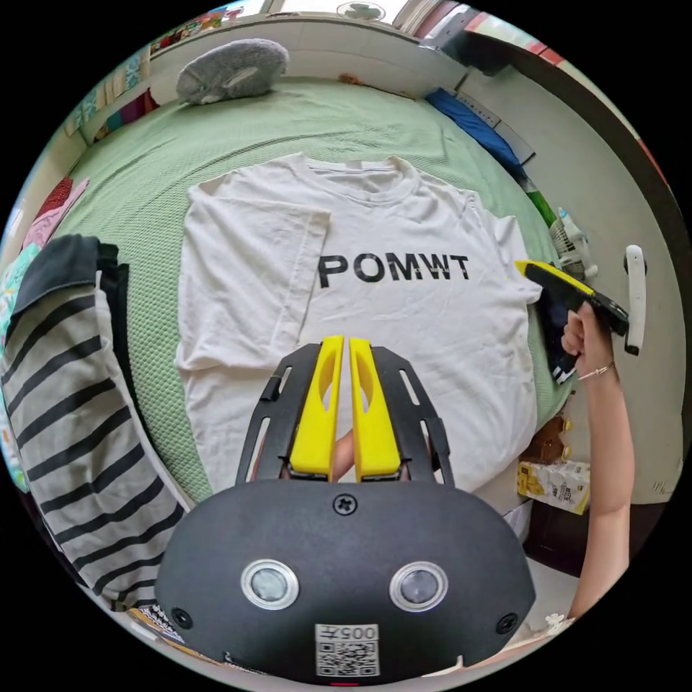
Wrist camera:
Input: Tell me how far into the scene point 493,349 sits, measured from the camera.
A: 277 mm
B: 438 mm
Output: A: 277 mm
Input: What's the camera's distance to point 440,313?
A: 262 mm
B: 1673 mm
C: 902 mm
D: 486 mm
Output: A: 262 mm
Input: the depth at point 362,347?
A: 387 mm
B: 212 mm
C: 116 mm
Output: C: 116 mm
